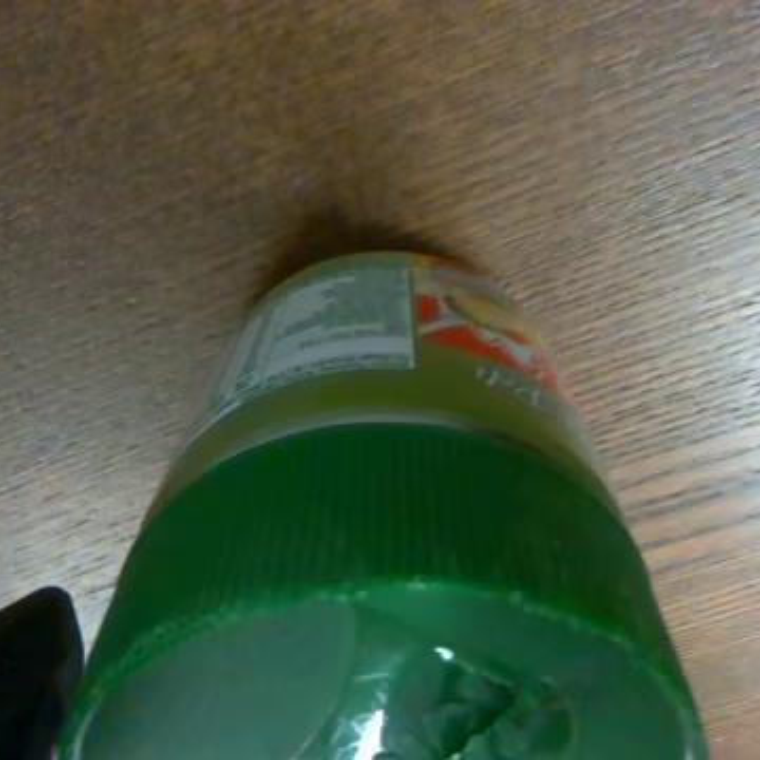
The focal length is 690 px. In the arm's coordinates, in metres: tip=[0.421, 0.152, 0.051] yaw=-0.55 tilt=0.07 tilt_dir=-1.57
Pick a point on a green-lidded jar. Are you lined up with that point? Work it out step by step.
Green-lidded jar: at (383, 609)
Going straight down, the gripper lands at: (408, 418)
Gap right in the image ≈ -0.003 m
Gap up in the image ≈ 0.032 m (as if seen from straight overhead; perspective puts the point's pixel below the landing spot)
Image right, in the arm's axes = (cos(yaw), sin(yaw)) = (cos(-0.55), sin(-0.55)) = (0.853, -0.523)
Image up, in the arm's axes = (-sin(yaw), cos(yaw)) = (0.523, 0.853)
Move = gap right * image right + gap up * image up = -0.003 * (0.853, -0.523) + 0.032 * (0.523, 0.853) = (0.014, 0.029) m
Target = tip + move = (0.421, 0.152) + (0.014, 0.029) = (0.435, 0.181) m
Distance to move = sqrt(0.014^2 + 0.029^2) = 0.032 m
Lined up (within 0.02 m)? 0.032 >= 0.02, so no
